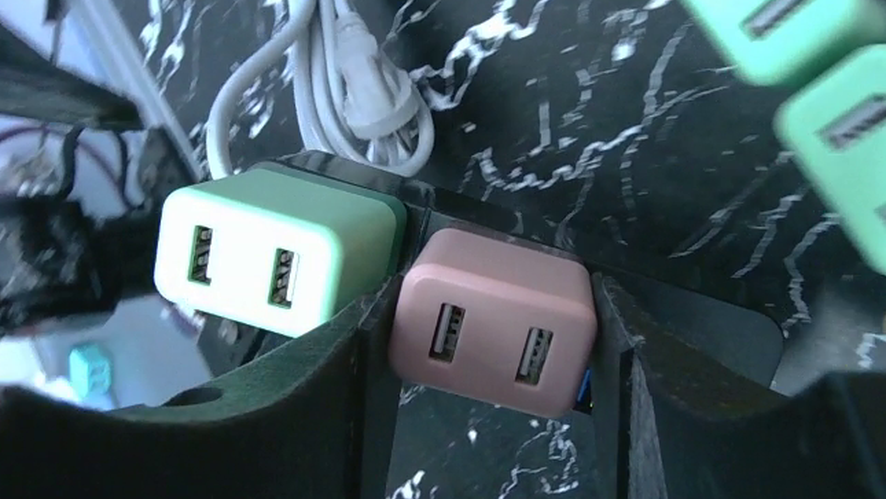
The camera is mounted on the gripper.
What distance separates the pink plug located at (x=489, y=319) from the camera?
A: 3.9 cm
B: 6.7 cm
C: 2.2 cm
D: 11.7 cm
D

In the real world, how wide is the pink plug located at (x=489, y=319)?
A: 2.3 cm
B: 1.3 cm
C: 3.9 cm
C

